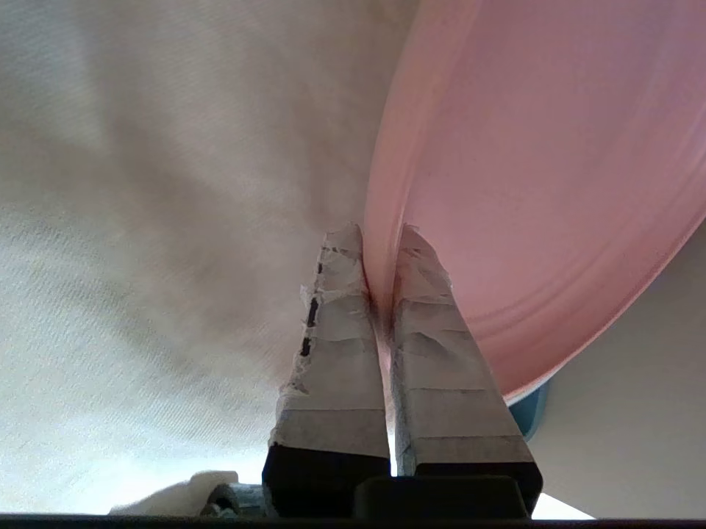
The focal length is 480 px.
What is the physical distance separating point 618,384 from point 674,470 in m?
0.05

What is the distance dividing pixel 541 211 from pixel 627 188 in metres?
0.05

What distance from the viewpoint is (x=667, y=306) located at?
0.780ft

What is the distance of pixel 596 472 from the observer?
0.832ft

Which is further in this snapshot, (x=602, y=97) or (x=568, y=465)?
(x=568, y=465)

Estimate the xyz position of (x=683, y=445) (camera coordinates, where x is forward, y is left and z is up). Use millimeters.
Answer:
(224, -156, -86)

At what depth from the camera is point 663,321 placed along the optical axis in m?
0.24

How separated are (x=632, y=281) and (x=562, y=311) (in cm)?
3.6

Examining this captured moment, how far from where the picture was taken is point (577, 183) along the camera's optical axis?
20.4 centimetres

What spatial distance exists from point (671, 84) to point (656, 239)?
0.07 metres

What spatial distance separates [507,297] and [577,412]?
0.11 m

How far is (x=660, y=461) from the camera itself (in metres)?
0.23

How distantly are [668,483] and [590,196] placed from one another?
14.3cm

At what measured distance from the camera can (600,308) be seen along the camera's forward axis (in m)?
0.22

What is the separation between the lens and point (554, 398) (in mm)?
283

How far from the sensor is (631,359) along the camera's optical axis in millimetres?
250

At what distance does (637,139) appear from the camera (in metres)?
0.20

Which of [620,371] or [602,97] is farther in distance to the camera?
[620,371]

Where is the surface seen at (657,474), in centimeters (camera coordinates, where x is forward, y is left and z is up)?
(23.1, -14.8, -10.2)

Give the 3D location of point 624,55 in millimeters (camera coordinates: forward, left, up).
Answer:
(177, -100, 77)
